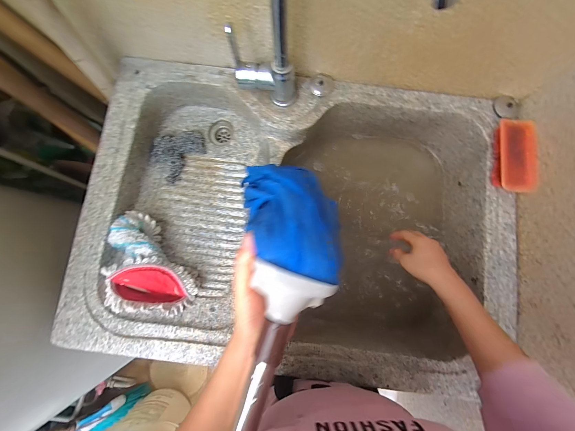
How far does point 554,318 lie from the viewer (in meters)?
0.367

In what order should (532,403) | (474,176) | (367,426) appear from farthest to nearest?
(474,176)
(532,403)
(367,426)

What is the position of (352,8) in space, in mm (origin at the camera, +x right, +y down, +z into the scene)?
(89, -284, 338)

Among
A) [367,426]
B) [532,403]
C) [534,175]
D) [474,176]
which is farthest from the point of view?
[474,176]

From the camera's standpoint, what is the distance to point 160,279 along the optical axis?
1.386 feet

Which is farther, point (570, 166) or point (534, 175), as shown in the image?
point (534, 175)

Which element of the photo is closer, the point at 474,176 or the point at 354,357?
the point at 354,357

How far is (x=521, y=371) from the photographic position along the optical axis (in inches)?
10.75

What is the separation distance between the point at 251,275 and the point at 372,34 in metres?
0.396

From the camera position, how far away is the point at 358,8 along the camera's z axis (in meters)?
0.337

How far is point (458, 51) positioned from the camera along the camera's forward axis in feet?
1.258

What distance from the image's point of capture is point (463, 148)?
1.704 feet

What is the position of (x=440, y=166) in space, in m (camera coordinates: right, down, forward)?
(0.367, -0.117, 0.590)

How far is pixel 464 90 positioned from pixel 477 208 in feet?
0.728

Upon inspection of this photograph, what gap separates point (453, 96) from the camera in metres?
0.471

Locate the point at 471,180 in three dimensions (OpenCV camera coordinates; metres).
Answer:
(0.368, -0.070, 0.492)

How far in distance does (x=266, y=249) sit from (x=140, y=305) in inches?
11.63

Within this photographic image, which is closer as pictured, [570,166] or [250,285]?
[250,285]

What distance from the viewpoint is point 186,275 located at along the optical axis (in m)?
0.430

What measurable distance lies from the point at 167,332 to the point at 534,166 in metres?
0.681

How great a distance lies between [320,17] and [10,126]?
862 millimetres

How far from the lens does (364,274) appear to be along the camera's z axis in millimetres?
560

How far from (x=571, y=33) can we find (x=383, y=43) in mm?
242
